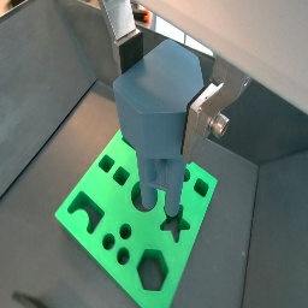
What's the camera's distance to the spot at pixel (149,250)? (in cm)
Somewhere near 33.0cm.

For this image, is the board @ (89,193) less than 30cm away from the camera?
No

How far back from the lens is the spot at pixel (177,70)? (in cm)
Close to 15.0cm.

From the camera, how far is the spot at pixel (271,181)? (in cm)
About 42.6cm from the camera.

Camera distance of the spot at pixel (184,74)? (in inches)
It's about 5.8in away.

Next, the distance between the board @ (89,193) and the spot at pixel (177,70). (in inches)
I'd say 10.8in.

